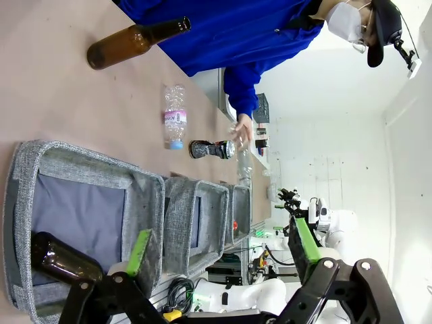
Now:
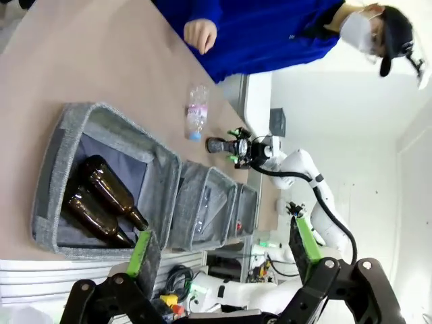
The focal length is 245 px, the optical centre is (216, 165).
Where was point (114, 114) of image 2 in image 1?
[72, 151]
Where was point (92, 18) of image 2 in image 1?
[37, 31]
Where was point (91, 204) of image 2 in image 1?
[67, 256]
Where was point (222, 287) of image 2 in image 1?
[225, 294]
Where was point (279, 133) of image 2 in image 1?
[262, 119]
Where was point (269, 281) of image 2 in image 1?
[270, 270]
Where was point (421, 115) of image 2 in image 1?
[405, 87]
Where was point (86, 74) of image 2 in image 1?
[36, 101]
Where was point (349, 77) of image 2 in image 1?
[329, 55]
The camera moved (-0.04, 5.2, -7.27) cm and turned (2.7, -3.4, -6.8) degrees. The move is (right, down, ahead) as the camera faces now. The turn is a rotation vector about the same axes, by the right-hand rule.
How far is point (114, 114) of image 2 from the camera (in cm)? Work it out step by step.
In image 1: (72, 151)
Lens distortion: too large to triangulate
Estimated depth ≈ 34.0 cm
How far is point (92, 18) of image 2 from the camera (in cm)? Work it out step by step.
In image 1: (37, 31)
Lens distortion: too large to triangulate
Estimated depth ≈ 35.5 cm
